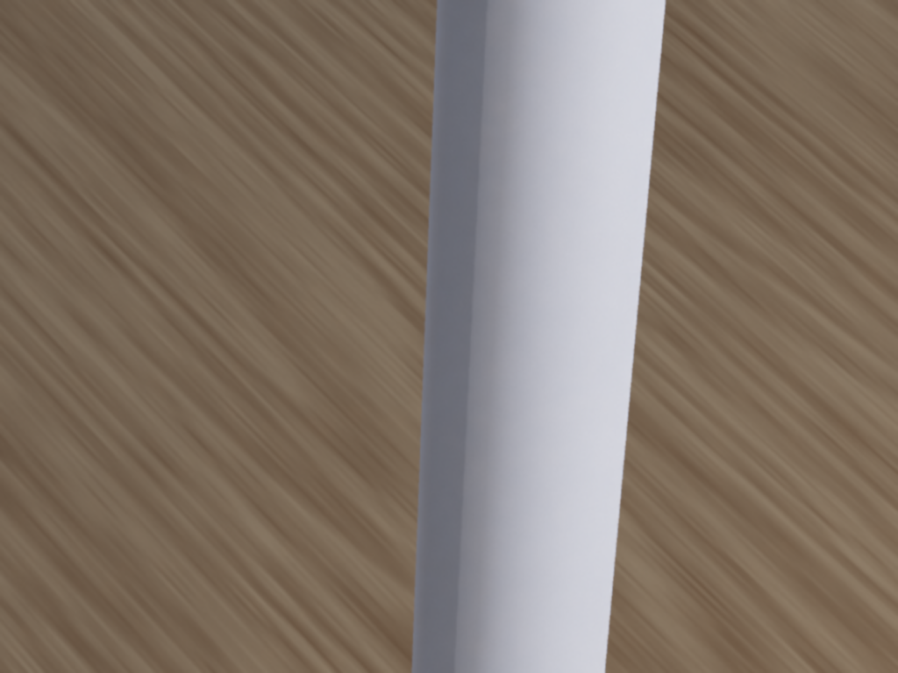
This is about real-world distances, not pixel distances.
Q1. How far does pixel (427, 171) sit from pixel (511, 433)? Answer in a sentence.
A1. distance from pixel (511, 433) to pixel (427, 171) is roughly 68 cm

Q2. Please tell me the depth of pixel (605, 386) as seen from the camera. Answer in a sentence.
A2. The depth of pixel (605, 386) is 81 cm.

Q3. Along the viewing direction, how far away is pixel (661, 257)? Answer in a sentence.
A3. In this image, the depth of pixel (661, 257) is roughly 146 cm.

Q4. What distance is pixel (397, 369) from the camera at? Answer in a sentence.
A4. From the viewpoint of this photo, pixel (397, 369) is 142 cm away.

